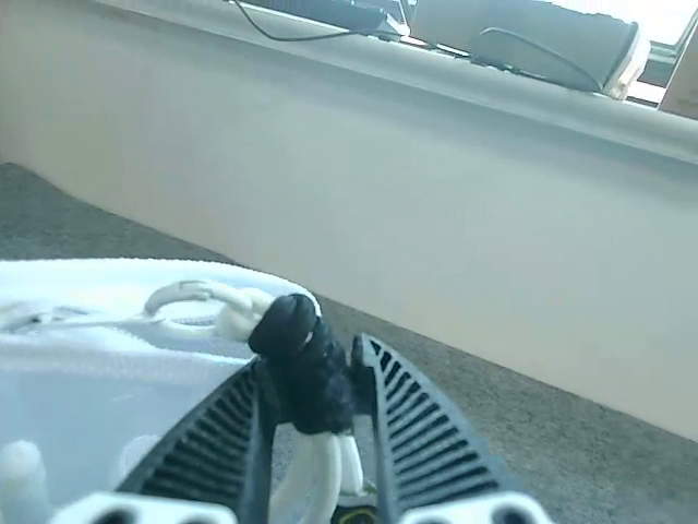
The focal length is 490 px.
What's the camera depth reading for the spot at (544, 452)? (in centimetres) 39.0
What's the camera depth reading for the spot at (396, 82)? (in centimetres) 45.2
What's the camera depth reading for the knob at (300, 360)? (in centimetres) 11.2
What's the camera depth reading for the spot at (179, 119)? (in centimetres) 51.6
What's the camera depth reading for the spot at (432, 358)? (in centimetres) 47.3
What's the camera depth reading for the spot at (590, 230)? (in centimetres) 46.2
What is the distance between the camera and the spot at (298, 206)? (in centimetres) 52.2
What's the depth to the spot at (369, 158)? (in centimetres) 48.6
